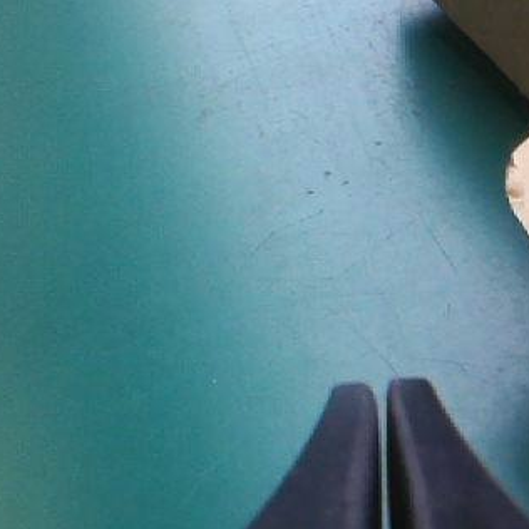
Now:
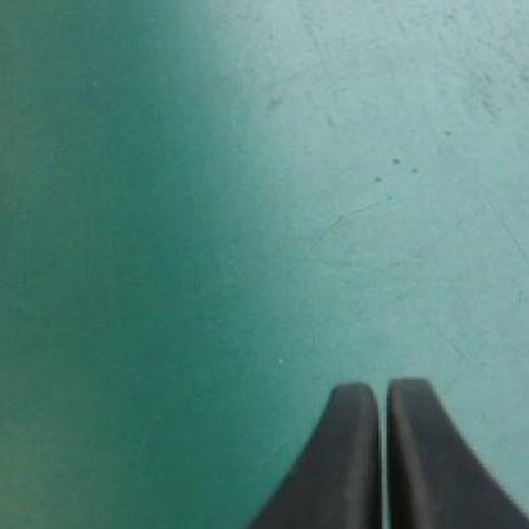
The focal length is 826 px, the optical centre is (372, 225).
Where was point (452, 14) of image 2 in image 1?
[381, 19]
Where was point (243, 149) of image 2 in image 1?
[175, 163]
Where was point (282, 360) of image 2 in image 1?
[219, 380]
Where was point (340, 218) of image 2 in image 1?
[274, 233]
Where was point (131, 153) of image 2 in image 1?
[60, 167]
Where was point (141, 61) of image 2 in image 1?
[67, 69]
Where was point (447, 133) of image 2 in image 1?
[378, 143]
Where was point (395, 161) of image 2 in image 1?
[327, 173]
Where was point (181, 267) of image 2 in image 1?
[115, 286]
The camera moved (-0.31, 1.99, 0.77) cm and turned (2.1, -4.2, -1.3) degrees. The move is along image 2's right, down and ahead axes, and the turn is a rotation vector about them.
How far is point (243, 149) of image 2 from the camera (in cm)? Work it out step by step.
In image 1: (175, 163)
Lens distortion: small
Corrected for the turn = (175, 163) rotated by (-2.1, 4.2, 1.3) degrees = (239, 190)
Parallax in y = 190 - 149 = 41 px
Pixels from centre = 190 - 225 = -35 px
Depth = (focal length * move down - pixels from centre * move ahead) / parallax = (826 * 1.99 - (-35) * 0.77) / 41 = (1643.74 - (-26.95)) / 41 = 1670.69 / 41 = 40.7 cm
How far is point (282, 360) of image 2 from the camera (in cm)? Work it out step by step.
In image 1: (219, 380)
Lens distortion: small
Corrected for the turn = (219, 380) rotated by (-2.1, 4.2, 1.3) degrees = (276, 407)
Parallax in y = 407 - 360 = 47 px
Pixels from centre = 407 - 225 = 182 px
Depth = (focal length * move down - pixels from centre * move ahead) / parallax = (826 * 1.99 - 182 * 0.77) / 47 = (1643.74 - 140.14) / 47 = 1503.6 / 47 = 32.0 cm
